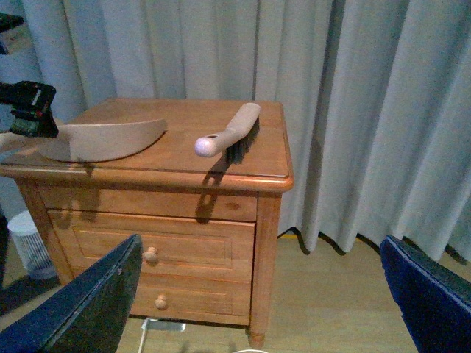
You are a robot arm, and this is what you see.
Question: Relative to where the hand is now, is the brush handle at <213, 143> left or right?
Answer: left

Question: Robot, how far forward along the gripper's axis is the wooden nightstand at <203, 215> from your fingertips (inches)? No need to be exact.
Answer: 13

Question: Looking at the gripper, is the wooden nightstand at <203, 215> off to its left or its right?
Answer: left

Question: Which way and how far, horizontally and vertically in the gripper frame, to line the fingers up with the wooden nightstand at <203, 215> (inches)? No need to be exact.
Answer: 2 to the left, 9 down

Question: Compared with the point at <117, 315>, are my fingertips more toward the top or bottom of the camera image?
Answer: top

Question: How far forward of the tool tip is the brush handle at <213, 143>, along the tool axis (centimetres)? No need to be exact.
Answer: 22

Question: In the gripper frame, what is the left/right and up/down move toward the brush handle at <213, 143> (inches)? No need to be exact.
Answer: 1 to the left, 2 down

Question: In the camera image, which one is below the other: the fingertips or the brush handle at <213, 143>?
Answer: the fingertips

